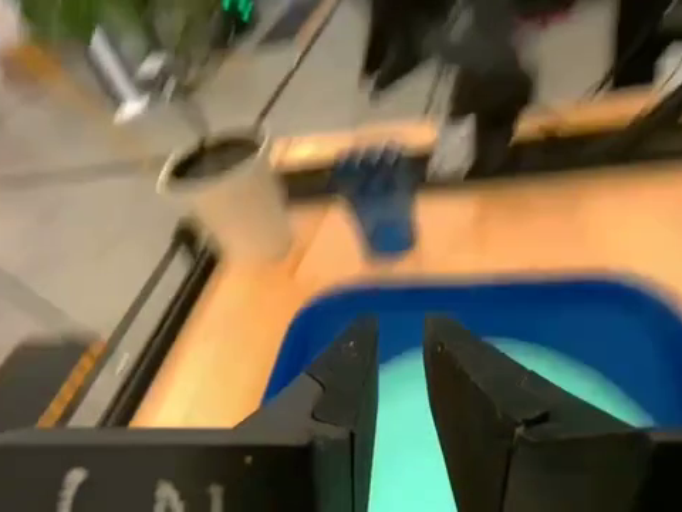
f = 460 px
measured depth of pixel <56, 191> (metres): 3.1
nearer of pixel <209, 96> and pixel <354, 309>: pixel <354, 309>
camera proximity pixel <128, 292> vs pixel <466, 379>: pixel <466, 379>
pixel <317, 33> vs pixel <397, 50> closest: pixel <397, 50>
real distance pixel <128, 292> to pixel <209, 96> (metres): 2.1
